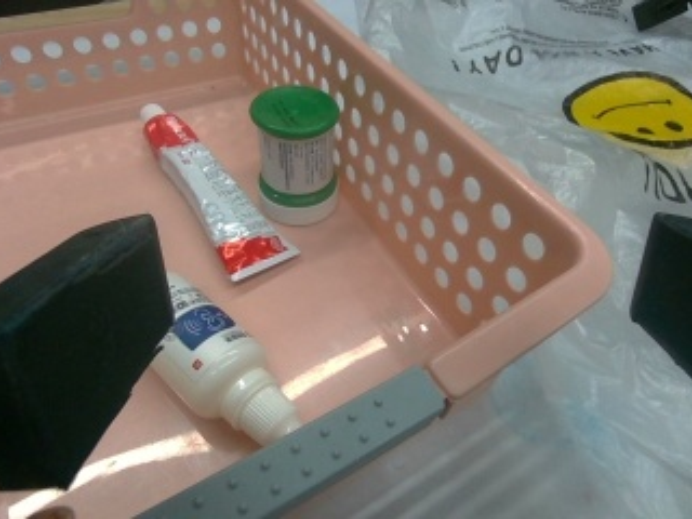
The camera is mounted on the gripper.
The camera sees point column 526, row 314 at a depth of 4.3 inches.
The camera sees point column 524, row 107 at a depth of 12.5 inches.
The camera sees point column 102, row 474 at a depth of 6.4 inches.
